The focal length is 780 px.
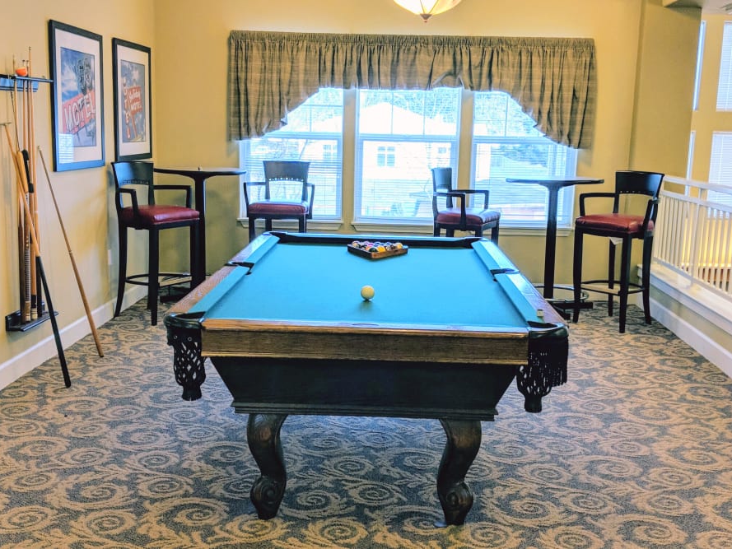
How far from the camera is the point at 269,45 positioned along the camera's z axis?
21.1 feet

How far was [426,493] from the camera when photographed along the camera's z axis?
9.97 ft

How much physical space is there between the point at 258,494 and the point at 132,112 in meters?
4.11

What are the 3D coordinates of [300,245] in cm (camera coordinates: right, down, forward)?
(-35, -15, 415)

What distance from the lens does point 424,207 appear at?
679 cm

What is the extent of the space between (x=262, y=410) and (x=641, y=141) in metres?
4.84

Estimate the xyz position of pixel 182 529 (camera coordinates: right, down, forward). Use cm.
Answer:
(-65, 90, 273)

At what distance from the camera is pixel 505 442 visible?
3.57m

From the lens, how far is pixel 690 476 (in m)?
3.22

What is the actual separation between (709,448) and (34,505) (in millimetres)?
2866

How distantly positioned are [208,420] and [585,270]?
4.09 metres

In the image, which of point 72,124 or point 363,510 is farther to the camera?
point 72,124

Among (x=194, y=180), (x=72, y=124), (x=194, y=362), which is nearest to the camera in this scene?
(x=194, y=362)

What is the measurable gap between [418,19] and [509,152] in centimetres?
136

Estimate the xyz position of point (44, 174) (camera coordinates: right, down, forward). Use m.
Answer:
(-1.95, -0.61, 4.71)

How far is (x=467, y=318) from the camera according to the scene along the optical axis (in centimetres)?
265

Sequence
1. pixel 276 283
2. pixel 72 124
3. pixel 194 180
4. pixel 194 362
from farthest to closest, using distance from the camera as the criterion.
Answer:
pixel 194 180 → pixel 72 124 → pixel 276 283 → pixel 194 362

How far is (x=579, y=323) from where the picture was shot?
5823mm

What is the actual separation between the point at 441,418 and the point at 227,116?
4.59 metres

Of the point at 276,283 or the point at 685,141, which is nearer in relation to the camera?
the point at 276,283

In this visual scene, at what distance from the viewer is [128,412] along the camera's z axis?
387cm

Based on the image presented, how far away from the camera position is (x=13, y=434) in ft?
11.6

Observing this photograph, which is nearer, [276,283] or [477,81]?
[276,283]
